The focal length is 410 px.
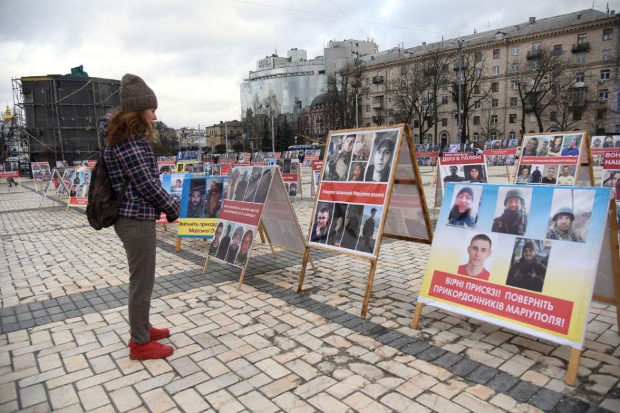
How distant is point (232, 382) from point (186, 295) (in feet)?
7.29

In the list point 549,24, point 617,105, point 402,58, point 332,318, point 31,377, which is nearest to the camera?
point 31,377

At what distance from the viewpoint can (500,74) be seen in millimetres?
60062

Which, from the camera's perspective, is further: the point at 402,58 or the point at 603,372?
the point at 402,58

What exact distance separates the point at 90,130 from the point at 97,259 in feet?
99.6

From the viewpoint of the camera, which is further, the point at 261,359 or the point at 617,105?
the point at 617,105

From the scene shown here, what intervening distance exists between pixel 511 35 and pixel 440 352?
66.7 metres

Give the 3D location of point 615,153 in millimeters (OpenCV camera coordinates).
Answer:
(5374, -925, 7137)

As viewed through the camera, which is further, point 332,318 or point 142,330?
point 332,318

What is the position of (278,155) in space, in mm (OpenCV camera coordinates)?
(-2507, -4109, 32500)

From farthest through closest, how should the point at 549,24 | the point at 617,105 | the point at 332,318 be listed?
the point at 549,24
the point at 617,105
the point at 332,318

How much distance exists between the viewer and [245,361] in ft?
11.2

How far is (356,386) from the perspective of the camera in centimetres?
300

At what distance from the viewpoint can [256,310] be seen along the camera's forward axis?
454 centimetres

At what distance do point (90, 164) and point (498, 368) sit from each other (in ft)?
83.6

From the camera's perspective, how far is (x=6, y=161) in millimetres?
39094

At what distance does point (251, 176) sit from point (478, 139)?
6431 centimetres

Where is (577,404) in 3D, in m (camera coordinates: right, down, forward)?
(1.79, 1.33, 2.71)

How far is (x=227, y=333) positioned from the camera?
13.0ft

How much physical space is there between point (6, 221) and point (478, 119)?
6320 centimetres

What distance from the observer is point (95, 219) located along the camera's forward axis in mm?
3146

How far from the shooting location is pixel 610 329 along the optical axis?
3824 mm

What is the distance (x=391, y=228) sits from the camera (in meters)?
5.23
